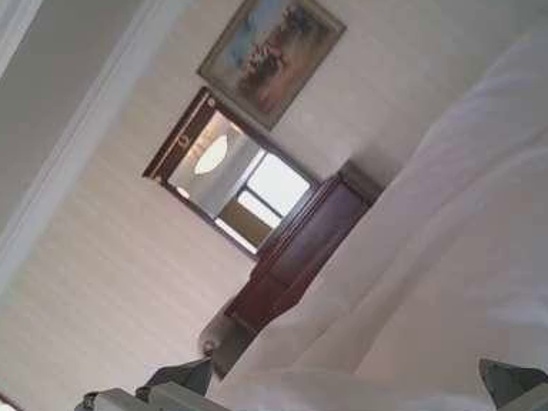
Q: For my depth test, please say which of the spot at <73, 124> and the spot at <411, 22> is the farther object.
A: Probably the spot at <73, 124>.
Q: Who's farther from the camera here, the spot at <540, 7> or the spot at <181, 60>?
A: I'd go with the spot at <181, 60>.
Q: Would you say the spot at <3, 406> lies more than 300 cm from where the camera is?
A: Yes
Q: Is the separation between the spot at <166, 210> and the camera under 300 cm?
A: No
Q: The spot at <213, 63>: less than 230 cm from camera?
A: No
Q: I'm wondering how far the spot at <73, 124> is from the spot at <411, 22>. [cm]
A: It's about 227 cm.
